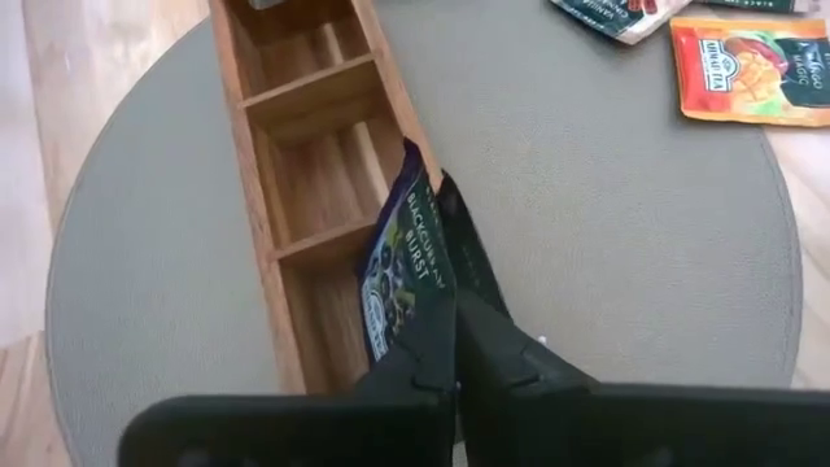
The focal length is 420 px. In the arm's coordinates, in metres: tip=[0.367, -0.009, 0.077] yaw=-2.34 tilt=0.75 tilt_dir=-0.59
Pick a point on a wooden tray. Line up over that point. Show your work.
Wooden tray: at (324, 117)
Spot straight below the gripper: (465, 346)
Offset right in the image ≈ -0.065 m
Offset up in the image ≈ 0.110 m
Image right, in the arm's axes = (cos(yaw), sin(yaw)) = (cos(-2.34), sin(-2.34)) = (-0.696, -0.718)
Image up, in the arm's axes = (-sin(yaw), cos(yaw)) = (0.718, -0.696)
Move = offset right × image right + offset up × image up = -0.065 × (-0.696, -0.718) + 0.110 × (0.718, -0.696) = (0.124, -0.030) m
New position = tip + move = (0.367, -0.009) + (0.124, -0.030) = (0.491, -0.039) m
Length of the move = √(0.124² + (-0.030)²) = 0.128 m
Lined up already (within 0.02 m)? 0.128 ≥ 0.02, so no
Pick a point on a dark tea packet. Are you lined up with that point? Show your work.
Dark tea packet: at (405, 271)
Spot straight below the gripper: (465, 346)
Offset right in the image ≈ -0.015 m
Offset up in the image ≈ 0.015 m
Image right, in the arm's axes = (cos(yaw), sin(yaw)) = (cos(-2.34), sin(-2.34)) = (-0.696, -0.718)
Image up, in the arm's axes = (-sin(yaw), cos(yaw)) = (0.718, -0.696)
Move = offset right × image right + offset up × image up = -0.015 × (-0.696, -0.718) + 0.015 × (0.718, -0.696) = (0.021, 0.000) m
New position = tip + move = (0.367, -0.009) + (0.021, 0.000) = (0.388, -0.009) m
Length of the move = √(0.021² + 0.000²) = 0.021 m
Lined up (within 0.02 m)? 0.021 ≥ 0.02, so no
